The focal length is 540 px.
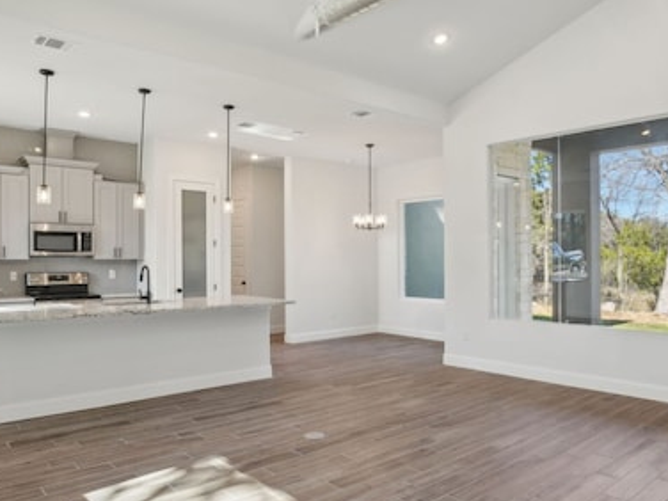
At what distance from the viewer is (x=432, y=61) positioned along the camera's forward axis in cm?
573

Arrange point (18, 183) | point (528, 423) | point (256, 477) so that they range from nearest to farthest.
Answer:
point (256, 477)
point (528, 423)
point (18, 183)

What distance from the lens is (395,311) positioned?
9690 mm

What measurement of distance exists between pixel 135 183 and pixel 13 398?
3.90 meters

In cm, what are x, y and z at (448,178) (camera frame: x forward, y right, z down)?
(675, 146, -90)

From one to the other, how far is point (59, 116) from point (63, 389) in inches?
134

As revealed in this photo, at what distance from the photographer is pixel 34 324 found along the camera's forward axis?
4.77m

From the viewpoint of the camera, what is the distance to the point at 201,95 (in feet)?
18.6

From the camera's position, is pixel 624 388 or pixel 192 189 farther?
pixel 192 189

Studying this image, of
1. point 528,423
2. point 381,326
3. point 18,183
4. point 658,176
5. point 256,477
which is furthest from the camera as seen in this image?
point 381,326

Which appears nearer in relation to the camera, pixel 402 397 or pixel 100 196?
pixel 402 397

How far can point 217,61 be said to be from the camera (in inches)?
193

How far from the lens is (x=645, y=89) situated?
4.96 m

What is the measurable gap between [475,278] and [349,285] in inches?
137

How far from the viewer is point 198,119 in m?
6.75

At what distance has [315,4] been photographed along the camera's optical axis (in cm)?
452

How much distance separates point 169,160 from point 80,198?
4.07 ft

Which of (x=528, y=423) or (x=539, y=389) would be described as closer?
(x=528, y=423)

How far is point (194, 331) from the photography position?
5.70 metres

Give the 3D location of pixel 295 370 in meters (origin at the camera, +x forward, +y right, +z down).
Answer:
(6.60, -0.45, 1.46)

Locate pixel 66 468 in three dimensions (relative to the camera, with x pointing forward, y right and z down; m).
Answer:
(3.62, -1.73, 1.42)

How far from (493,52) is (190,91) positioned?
10.4 ft

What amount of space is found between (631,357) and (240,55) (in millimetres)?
4693
